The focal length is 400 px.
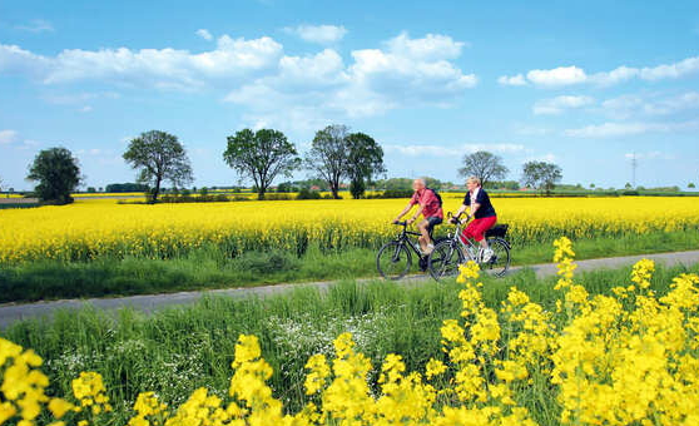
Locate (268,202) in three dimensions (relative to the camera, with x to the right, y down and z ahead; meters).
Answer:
(-7.87, -1.04, 39.29)

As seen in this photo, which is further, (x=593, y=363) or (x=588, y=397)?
(x=593, y=363)

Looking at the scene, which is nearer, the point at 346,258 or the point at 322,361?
the point at 322,361

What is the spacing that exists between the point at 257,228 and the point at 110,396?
863cm

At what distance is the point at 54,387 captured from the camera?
4.10m

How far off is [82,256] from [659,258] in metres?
16.1

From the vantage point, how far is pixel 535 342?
3447 mm

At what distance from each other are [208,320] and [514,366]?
3776 millimetres

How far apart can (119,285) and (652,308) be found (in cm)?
904

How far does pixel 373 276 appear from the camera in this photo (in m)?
9.64

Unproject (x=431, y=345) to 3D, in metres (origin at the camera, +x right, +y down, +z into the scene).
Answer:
(0.94, 1.51, 4.57)

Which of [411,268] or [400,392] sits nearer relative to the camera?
[400,392]

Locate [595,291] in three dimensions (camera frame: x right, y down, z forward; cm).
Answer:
(414, 132, 666)

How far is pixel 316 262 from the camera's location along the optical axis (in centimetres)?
1036

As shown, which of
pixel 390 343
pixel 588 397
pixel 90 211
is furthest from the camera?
pixel 90 211

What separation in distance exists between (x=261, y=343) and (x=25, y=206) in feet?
186

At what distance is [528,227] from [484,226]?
688cm

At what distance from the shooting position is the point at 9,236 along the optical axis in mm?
10978

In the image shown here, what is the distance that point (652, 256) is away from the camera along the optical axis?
12208mm

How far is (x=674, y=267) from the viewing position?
799 cm

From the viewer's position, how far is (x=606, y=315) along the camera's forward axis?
397cm

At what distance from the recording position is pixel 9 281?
8106 millimetres

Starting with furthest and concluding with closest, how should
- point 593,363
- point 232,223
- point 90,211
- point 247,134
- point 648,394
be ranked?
point 247,134 → point 90,211 → point 232,223 → point 593,363 → point 648,394
